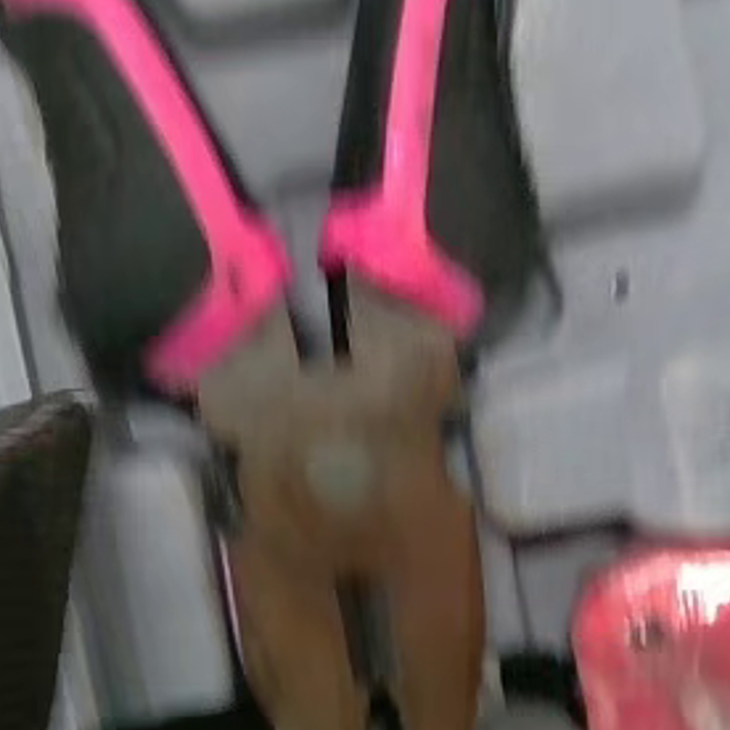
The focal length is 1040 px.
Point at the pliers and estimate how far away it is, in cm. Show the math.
Position in the image: (347, 540)
Edges: (65, 302), (539, 255)
Apparent size = sqrt((539 - 65)^2 + (302 - 255)^2) = 476 px
Physical size: about 4.9 cm
Depth = focal length * physical size / apparent size = 1040 * 4.9 / 476 = 10.7 cm
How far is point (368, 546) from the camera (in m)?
0.101
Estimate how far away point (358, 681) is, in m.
0.101
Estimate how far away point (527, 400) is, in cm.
11.5
